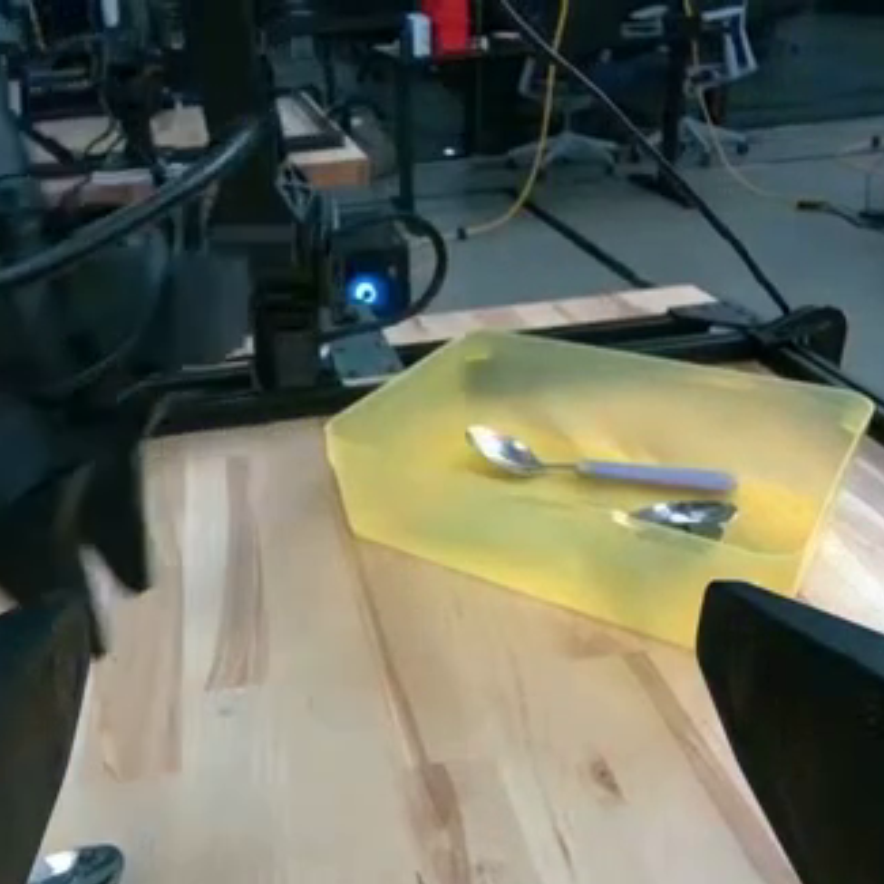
distance left right from fingers to the yellow bin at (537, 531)?
A: 9 centimeters right B: 9 centimeters left
A: 9 centimeters right

In gripper-forward terms, how far away is the yellow bin from the tips?
A: 59 centimeters B: 16 centimeters C: 31 centimeters
C: 31 centimeters

